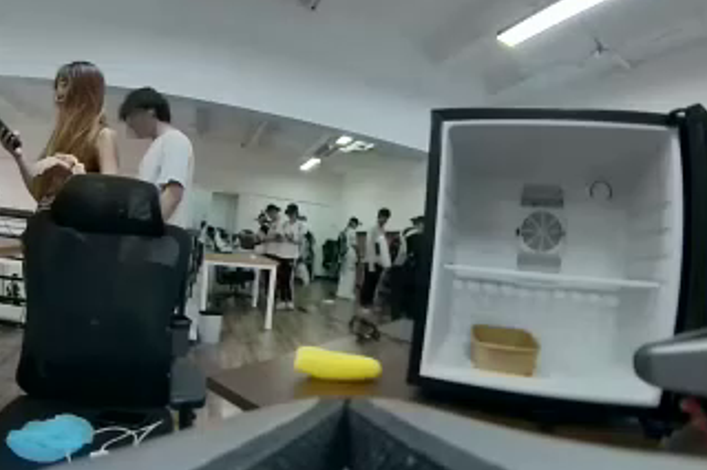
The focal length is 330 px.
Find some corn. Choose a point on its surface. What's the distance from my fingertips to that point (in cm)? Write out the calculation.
Where the fingertips would meet: at (360, 388), depth ≈ 11.0 cm
Corn: at (334, 367), depth ≈ 57.2 cm
Ahead = object depth − fingertip depth = 57.2 − 11.0 = 46.2 cm
Right of the fingertips ≈ -1.3 cm
Down from the fingertips ≈ 18.4 cm
Straight-line distance = √(ahead² + right² + down²) = √(46.2² + (-1.3)² + 18.4²) = 49.7 cm
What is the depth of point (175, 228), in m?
1.00
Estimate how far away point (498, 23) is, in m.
2.86
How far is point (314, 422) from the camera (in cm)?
9.2
